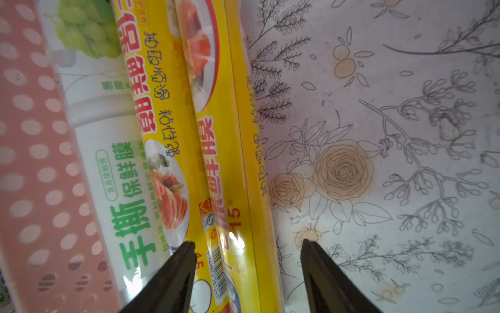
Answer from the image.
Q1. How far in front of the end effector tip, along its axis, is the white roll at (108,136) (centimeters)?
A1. Looks like 4 centimeters.

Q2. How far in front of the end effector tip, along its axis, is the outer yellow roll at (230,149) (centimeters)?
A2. Looks like 3 centimeters.

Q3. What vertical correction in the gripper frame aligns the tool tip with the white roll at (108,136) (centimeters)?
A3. The TCP, moving up or down in the gripper's frame to center on the white roll at (108,136), needs to go 5 centimeters up.

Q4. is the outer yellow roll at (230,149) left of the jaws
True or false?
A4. true

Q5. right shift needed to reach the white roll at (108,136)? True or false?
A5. false

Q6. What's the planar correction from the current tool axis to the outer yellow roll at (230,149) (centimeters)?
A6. You'd move 1 centimeter to the left and 4 centimeters up.

